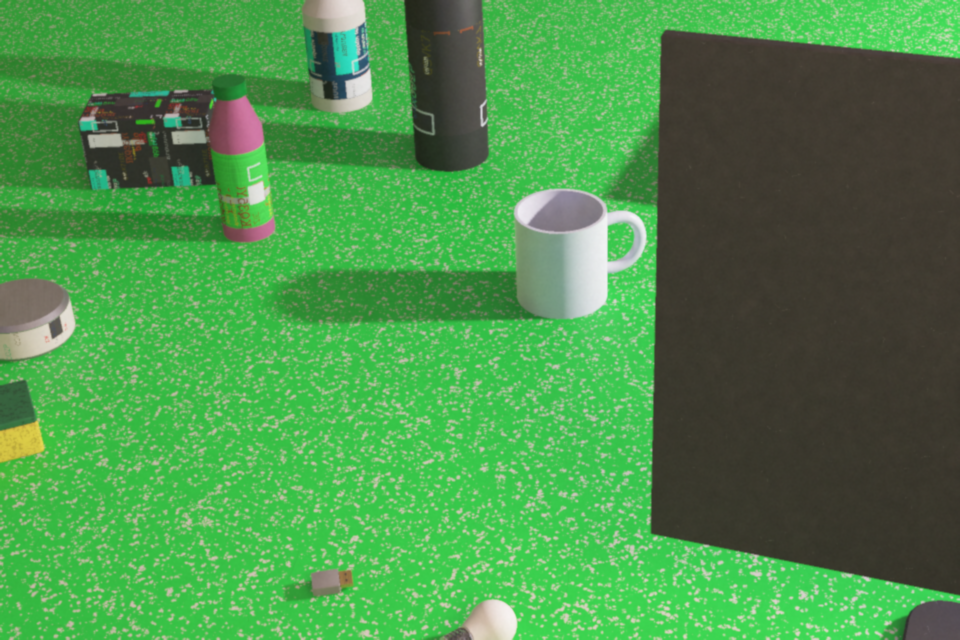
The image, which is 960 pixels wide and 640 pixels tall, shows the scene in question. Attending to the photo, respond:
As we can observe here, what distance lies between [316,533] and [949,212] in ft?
1.731

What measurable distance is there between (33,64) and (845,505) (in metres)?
1.279

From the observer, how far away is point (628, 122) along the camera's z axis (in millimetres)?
1656

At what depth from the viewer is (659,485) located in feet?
3.075

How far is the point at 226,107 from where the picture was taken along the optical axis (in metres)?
1.411

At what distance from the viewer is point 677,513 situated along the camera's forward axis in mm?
944

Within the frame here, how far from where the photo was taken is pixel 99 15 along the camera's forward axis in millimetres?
1982

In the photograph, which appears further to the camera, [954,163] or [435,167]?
[435,167]

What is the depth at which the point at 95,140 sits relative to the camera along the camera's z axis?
154.8 centimetres

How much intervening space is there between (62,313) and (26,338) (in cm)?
3.7

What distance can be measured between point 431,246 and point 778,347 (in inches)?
25.10

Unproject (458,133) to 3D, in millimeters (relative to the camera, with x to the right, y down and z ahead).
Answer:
(-21, -185, 1556)

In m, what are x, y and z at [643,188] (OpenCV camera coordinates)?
(0.160, -0.129, 1.531)

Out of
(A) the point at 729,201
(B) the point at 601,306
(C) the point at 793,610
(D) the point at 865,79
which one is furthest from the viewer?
(B) the point at 601,306

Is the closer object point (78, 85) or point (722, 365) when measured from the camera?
point (722, 365)

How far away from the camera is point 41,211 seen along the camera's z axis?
5.067 feet

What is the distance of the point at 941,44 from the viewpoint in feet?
5.881
